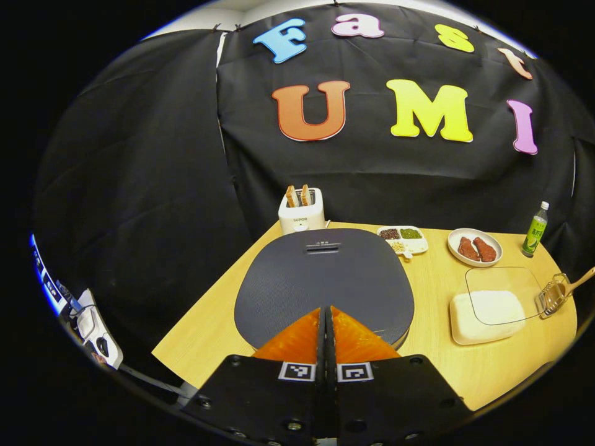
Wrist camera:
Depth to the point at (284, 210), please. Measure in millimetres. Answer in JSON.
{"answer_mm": 533}
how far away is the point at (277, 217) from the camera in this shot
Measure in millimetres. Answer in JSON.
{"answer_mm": 929}
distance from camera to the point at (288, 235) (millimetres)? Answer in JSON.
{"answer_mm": 295}
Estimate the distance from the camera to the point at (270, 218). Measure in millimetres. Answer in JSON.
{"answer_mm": 949}
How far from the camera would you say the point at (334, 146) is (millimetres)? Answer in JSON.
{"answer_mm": 702}
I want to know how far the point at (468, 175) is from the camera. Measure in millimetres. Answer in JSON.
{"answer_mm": 548}
